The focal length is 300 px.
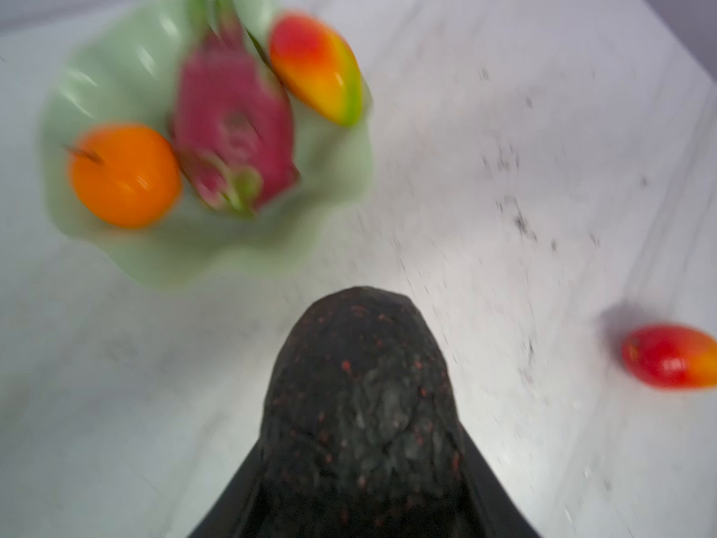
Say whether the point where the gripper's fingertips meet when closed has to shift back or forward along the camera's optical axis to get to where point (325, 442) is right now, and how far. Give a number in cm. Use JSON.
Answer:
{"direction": "back", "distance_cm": 3.6}

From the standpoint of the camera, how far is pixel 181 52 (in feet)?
0.826

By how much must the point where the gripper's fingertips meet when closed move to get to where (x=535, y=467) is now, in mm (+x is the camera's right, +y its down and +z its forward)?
(135, 95, 138)

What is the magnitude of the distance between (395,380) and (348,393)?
0.034 feet

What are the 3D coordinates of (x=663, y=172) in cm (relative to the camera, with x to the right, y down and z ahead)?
(33.3, -9.9, 31.7)

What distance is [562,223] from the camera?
290mm

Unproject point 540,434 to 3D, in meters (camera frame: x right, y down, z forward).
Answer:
(0.146, 0.124, 0.239)

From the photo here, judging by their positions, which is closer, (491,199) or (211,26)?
(211,26)

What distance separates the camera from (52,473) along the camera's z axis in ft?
0.689

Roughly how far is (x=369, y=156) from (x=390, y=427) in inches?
7.53

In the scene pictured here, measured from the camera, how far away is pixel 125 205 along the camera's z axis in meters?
0.189

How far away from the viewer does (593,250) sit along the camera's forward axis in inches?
11.23

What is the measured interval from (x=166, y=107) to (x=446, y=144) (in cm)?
25.6

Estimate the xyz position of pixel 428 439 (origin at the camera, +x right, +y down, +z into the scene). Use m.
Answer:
(0.014, 0.033, 0.062)

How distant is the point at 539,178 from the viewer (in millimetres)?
301

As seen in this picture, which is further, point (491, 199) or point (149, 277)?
point (491, 199)

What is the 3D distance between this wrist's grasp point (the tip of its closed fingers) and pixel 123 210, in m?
0.194

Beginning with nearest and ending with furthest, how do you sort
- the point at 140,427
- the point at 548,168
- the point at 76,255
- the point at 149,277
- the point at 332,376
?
the point at 332,376
the point at 149,277
the point at 140,427
the point at 76,255
the point at 548,168

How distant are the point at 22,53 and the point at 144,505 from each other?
15.18 inches

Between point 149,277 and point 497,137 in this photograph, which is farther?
point 497,137

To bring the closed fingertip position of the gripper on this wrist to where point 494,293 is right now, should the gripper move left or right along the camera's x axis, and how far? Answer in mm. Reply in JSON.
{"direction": "right", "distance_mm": 120}

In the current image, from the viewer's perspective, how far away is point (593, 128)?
1.065ft

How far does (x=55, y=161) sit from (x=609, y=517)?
1.500ft

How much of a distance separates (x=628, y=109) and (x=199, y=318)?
1.619ft

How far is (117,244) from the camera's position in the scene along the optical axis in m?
0.191

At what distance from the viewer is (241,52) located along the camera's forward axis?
0.712 ft

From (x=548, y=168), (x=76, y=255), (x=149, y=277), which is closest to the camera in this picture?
(x=149, y=277)
